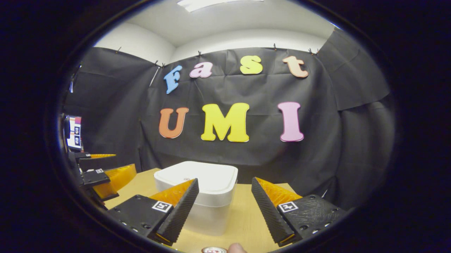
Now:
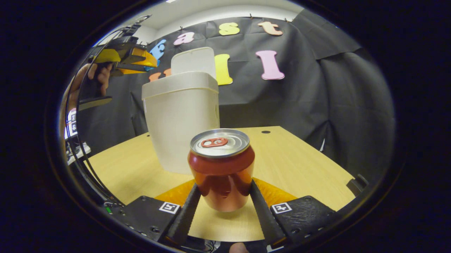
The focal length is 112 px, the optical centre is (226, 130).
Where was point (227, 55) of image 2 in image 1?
[247, 105]
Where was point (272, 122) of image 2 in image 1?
[281, 180]
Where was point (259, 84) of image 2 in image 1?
[276, 146]
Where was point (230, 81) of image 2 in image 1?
[246, 139]
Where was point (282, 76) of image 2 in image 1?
[301, 137]
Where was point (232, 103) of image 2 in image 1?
[246, 164]
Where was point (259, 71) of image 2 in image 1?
[278, 131]
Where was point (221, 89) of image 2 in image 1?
[236, 146]
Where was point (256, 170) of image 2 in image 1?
[257, 241]
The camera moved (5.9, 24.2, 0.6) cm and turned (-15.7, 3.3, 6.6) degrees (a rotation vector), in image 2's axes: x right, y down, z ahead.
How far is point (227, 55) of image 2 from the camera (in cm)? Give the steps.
Match in image 1: (247, 105)
Lens distortion: too large to triangulate
Estimated depth ~ 67.3 cm
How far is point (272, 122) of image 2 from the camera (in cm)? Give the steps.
Match in image 1: (281, 180)
Lens distortion: too large to triangulate
Estimated depth ~ 74.9 cm
